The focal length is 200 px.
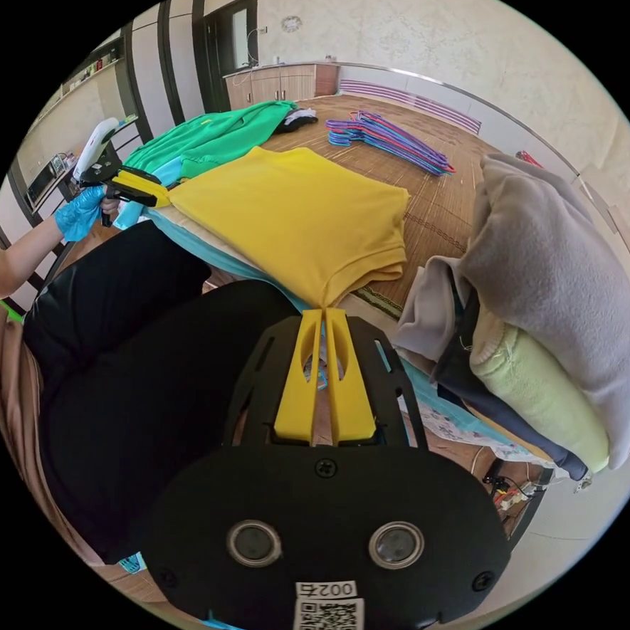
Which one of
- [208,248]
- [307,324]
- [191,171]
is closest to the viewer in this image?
[307,324]

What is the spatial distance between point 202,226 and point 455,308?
13.15 inches

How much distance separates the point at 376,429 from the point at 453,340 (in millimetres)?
125

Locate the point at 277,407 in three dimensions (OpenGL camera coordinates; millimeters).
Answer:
(-14, -33, -66)

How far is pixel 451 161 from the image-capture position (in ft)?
1.43

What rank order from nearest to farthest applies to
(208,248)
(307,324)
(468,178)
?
(307,324) → (208,248) → (468,178)

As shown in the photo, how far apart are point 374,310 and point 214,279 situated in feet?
1.25

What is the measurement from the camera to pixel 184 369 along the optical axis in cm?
15.8

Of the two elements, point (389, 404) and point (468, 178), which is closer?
point (389, 404)

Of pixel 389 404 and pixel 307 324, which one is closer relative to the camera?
pixel 389 404

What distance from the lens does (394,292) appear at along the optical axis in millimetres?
212

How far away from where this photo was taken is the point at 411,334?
0.17 meters

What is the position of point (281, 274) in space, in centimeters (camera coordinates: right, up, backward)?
(-3.4, 4.1, -19.7)

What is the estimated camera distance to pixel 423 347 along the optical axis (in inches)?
6.88

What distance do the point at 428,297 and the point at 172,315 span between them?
0.27 metres

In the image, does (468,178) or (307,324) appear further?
(468,178)

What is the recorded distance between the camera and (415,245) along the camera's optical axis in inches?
9.71

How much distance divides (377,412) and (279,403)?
0.116 ft

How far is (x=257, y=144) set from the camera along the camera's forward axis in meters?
0.38

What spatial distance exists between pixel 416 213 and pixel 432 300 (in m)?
0.19

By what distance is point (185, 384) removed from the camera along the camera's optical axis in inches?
6.02

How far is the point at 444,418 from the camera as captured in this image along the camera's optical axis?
0.885 feet

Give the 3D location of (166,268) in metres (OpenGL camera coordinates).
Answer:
(-0.273, 0.084, -0.305)
